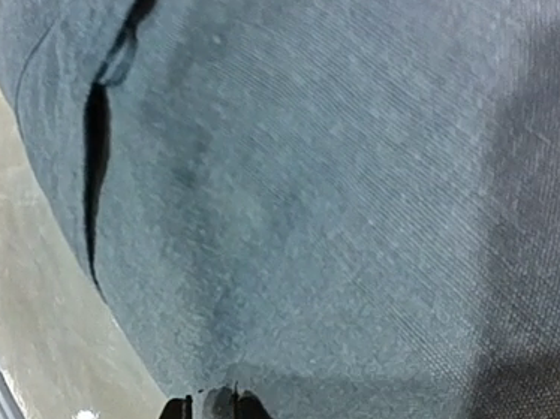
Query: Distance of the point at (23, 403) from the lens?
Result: ~24 cm.
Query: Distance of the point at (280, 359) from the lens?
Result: ~8 cm.
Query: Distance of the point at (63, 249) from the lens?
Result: ~19 cm.
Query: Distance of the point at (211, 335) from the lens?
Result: ~10 cm.
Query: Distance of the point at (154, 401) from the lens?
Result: ~16 cm.
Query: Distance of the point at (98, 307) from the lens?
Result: ~18 cm.
